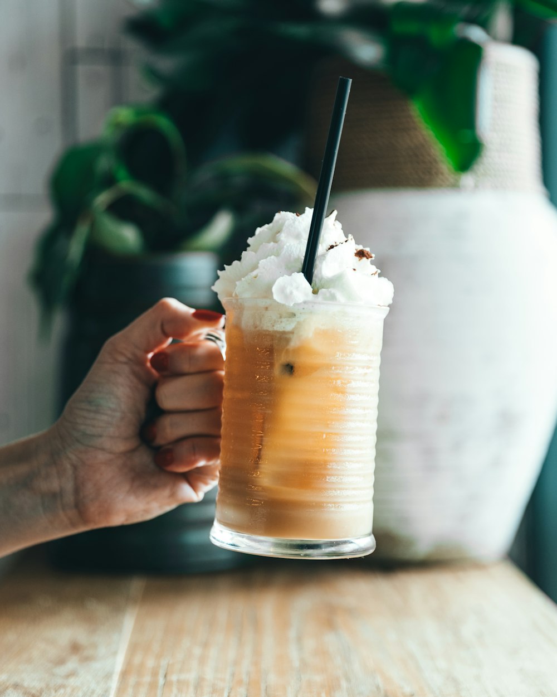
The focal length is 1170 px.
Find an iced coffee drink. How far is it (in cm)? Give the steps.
Pixel: (300, 396)
Opposite edges: (294, 555), (308, 209)
Size in pixels = √((308 - 294)² + (555 - 209)²) = 346 px
True size ≈ 16.6 cm
Distance from the camera = focal length · true size / size in pixels = 1170 · 16.6 / 346 = 56.1 cm
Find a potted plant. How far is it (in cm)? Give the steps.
Pixel: (142, 262)
Opposite edges: (128, 566), (160, 109)
Size in pixels = √((160 - 128)² + (566 - 109)²) = 458 px
True size ≈ 32.3 cm
Distance from the camera = focal length · true size / size in pixels = 1170 · 32.3 / 458 = 82.5 cm
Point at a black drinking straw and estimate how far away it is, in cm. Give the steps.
Pixel: (326, 176)
Opposite edges: (306, 279), (346, 77)
Size in pixels = √((346 - 306)² + (279 - 77)²) = 206 px
True size ≈ 9.9 cm
Distance from the camera = focal length · true size / size in pixels = 1170 · 9.9 / 206 = 56.2 cm
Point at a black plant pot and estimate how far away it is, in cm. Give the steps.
Pixel: (83, 344)
Opposite edges: (130, 258), (150, 570)
Size in pixels = √((150 - 130)² + (570 - 258)²) = 313 px
True size ≈ 21.2 cm
Distance from the camera = focal length · true size / size in pixels = 1170 · 21.2 / 313 = 79.2 cm
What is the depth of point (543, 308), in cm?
78.5
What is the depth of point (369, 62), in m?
0.78
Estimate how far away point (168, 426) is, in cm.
64.6
